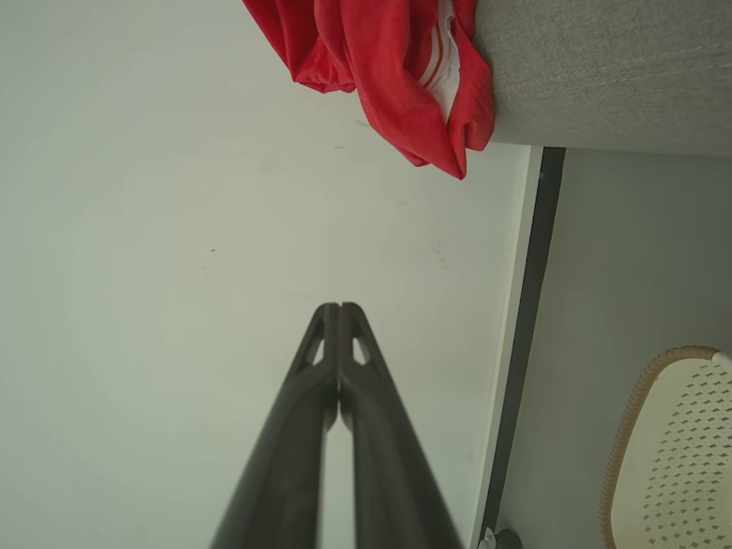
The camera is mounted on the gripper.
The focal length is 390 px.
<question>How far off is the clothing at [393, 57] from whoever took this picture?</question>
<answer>24.6 cm.</answer>
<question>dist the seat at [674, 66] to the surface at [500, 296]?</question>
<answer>60.9 cm.</answer>
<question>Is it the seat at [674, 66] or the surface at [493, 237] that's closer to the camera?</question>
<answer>The seat at [674, 66].</answer>
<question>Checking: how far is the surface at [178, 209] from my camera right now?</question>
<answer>60.1 cm.</answer>
